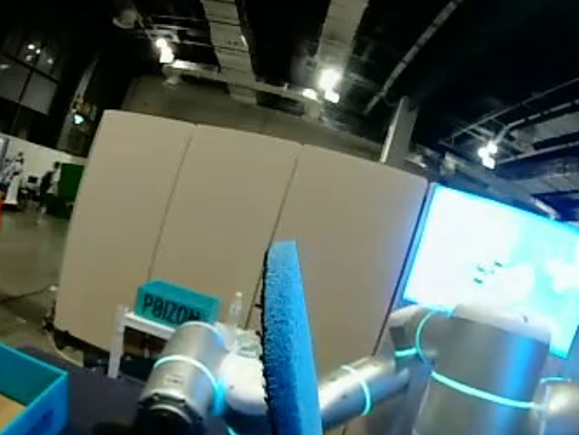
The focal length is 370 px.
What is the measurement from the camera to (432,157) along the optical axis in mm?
7630

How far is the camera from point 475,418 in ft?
0.937

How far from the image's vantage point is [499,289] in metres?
1.610

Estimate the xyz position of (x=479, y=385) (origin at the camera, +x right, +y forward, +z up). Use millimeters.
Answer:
(184, 293, -155)

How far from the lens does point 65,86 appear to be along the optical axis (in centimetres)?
648.6

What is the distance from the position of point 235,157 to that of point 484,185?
22.333ft

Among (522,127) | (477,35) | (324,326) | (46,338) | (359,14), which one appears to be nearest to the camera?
(324,326)

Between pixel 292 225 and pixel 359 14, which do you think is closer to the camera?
pixel 292 225

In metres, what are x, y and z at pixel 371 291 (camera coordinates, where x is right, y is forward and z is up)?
(0.483, 2.103, -0.430)

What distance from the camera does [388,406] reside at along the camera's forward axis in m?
2.070

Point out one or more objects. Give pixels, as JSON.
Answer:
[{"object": "insole", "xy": [289, 395]}]

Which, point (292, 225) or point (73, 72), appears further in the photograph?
point (73, 72)

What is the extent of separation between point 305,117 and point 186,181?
584.2cm

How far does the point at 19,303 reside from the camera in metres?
2.916

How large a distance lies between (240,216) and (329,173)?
61.6 centimetres

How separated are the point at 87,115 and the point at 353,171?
7.225 metres

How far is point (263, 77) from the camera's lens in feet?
24.077

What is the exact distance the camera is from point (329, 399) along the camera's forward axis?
1.649 ft
